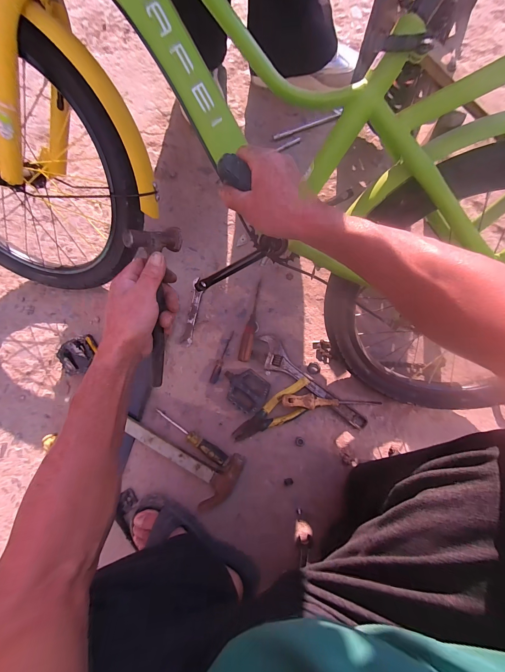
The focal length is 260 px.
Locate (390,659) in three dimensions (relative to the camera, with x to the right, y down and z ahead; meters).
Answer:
(0.090, 0.211, 0.171)

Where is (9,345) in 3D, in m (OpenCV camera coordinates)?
(-0.573, 0.022, 0.618)

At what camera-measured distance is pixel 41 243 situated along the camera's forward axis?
0.620m

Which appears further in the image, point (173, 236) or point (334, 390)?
point (334, 390)

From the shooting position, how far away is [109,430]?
29.7 cm

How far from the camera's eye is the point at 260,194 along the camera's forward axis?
29.0 centimetres

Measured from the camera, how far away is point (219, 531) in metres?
0.546

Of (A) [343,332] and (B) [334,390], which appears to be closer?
(A) [343,332]

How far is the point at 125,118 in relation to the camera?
1.305 ft

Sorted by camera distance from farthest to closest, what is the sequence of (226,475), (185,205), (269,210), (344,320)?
(185,205), (226,475), (344,320), (269,210)

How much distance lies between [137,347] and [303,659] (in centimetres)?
31.1

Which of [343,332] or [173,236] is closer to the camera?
[173,236]

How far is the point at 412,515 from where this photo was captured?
10.00 inches

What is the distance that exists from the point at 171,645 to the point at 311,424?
378mm

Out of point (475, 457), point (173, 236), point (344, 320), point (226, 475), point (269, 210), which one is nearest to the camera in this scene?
point (475, 457)

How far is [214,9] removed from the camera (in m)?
0.306

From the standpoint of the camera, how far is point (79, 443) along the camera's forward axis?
0.914 feet

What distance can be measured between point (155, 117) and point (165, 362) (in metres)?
0.607

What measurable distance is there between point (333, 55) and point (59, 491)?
897 millimetres

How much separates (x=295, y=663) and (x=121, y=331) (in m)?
0.323

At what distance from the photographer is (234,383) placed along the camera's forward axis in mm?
567

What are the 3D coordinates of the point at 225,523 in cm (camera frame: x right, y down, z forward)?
(-5.7, 39.1, 54.8)

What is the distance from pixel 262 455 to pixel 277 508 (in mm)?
108
